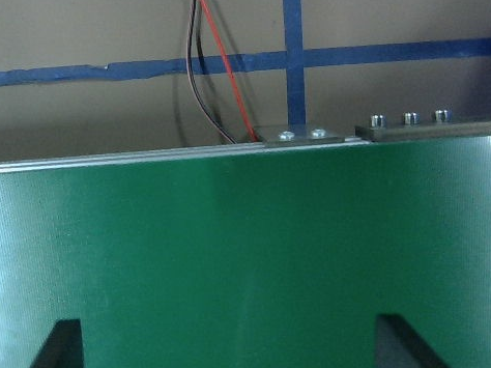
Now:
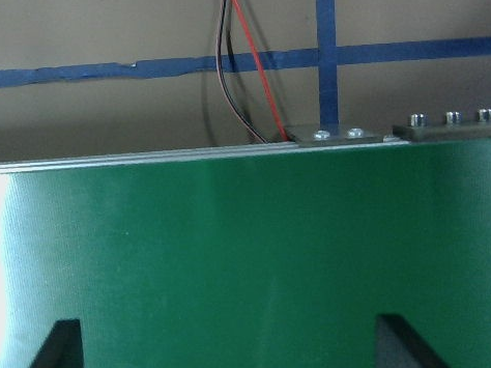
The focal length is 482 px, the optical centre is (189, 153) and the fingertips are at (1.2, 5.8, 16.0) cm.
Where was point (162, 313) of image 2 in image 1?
[138, 313]
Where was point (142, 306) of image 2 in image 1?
[119, 306]
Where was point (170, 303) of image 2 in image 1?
[146, 303]
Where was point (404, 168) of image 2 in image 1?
[367, 167]
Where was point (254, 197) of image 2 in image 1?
[223, 196]
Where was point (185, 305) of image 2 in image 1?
[162, 304]
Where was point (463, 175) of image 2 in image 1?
[422, 173]
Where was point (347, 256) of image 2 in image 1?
[317, 253]
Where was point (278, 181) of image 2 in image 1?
[245, 181]
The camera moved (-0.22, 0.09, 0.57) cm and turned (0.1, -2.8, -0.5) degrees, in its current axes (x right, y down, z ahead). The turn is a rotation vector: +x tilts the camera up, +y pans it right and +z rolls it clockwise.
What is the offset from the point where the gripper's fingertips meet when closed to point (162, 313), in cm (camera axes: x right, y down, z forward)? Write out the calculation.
Match in image 1: (138, 313)
Lens distortion: small
Corrected for the turn = (138, 313) rotated by (-0.1, 2.8, 0.5) degrees = (160, 313)
Disparity in x = 160 - 162 = -2 px, too small to triangulate
Estimated depth: about 21.5 cm
Right of the camera = (x - centre x) * depth / focal length = (162 - 189) * 21.5 / 482 = -1.2 cm
Down from the camera = (y - centre y) * depth / focal length = (313 - 153) * 21.5 / 482 = 7.1 cm
Offset = (right, down, depth) - fingertips = (-1.2, 7.1, 21.5) - (1.2, 5.8, 16.0) = (-2.4, 1.3, 5.5) cm
Would the fingertips close on that exact spot? no
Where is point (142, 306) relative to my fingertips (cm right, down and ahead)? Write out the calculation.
Match in image 1: (119, 306)
Lens distortion: small
Corrected for the turn = (119, 306) rotated by (-0.1, 2.8, 0.5) degrees = (142, 306)
Disparity in x = 142 - 142 = 0 px, too small to triangulate
Estimated depth: about 21.5 cm
Right of the camera = (x - centre x) * depth / focal length = (142 - 189) * 21.5 / 482 = -2.1 cm
Down from the camera = (y - centre y) * depth / focal length = (306 - 153) * 21.5 / 482 = 6.8 cm
Offset = (right, down, depth) - fingertips = (-2.1, 6.8, 21.5) - (1.2, 5.8, 16.0) = (-3.3, 1.0, 5.5) cm
Would the fingertips close on that exact spot? no
